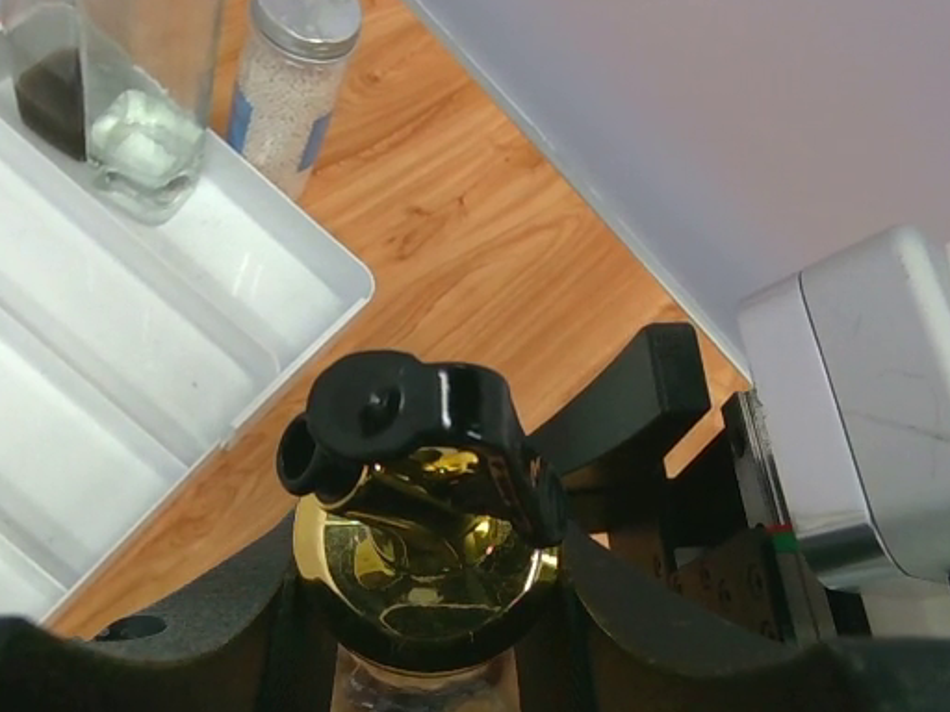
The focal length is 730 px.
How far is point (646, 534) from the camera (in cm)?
18.7
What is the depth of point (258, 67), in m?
0.387
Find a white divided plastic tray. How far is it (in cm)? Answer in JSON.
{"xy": [43, 355], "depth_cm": 39.8}
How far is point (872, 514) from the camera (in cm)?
8.2
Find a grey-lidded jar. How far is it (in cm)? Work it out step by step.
Pixel: (303, 6)
Edge pixels: (242, 60), (337, 91)
Size in the image = √((337 - 242)² + (91 - 60)²) = 100 px
Physical size ≈ 5.3 cm
Depth = focal length · physical size / size in the image = 730 · 5.3 / 100 = 38.7 cm
